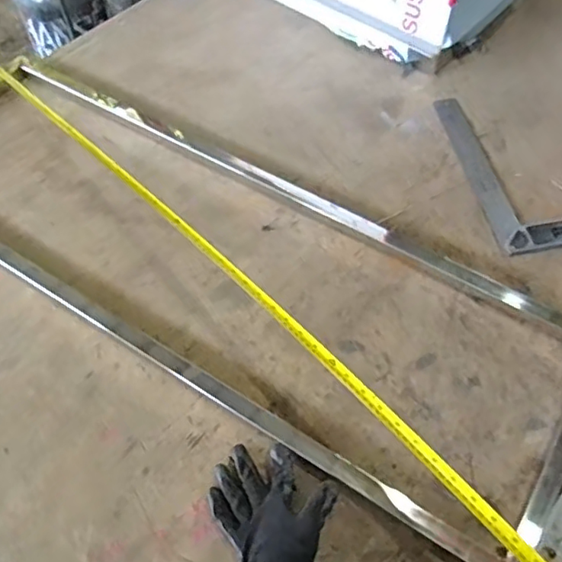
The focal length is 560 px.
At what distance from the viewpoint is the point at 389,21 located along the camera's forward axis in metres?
1.08

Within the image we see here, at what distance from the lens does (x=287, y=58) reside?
3.684 ft

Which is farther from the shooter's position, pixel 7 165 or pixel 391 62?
pixel 391 62

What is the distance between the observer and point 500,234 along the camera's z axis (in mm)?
894

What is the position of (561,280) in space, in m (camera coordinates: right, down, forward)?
(0.419, 0.001, 0.856)

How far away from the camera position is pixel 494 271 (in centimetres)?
85.9

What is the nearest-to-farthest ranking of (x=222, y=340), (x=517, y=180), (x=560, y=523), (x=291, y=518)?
(x=291, y=518) < (x=560, y=523) < (x=222, y=340) < (x=517, y=180)

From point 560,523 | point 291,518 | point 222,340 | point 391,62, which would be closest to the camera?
point 291,518

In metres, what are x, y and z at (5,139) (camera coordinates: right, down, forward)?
(-0.500, -0.254, 1.019)

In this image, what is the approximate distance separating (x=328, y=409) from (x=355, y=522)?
0.14 m

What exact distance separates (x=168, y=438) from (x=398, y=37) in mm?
835

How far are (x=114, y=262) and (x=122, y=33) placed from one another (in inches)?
22.45

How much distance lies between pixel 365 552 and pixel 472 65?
2.969ft

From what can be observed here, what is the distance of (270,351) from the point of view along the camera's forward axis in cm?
79.2

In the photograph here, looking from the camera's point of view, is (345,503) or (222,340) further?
(222,340)

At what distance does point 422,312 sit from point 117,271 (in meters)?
0.46

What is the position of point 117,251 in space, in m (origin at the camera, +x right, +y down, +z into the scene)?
(-0.260, -0.045, 0.884)

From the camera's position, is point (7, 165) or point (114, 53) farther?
point (114, 53)

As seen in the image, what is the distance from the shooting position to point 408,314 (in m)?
0.82

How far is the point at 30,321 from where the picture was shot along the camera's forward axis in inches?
31.74

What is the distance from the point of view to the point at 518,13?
3.938 feet

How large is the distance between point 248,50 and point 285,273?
523 mm

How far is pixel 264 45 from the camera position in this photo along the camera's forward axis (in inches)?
44.87
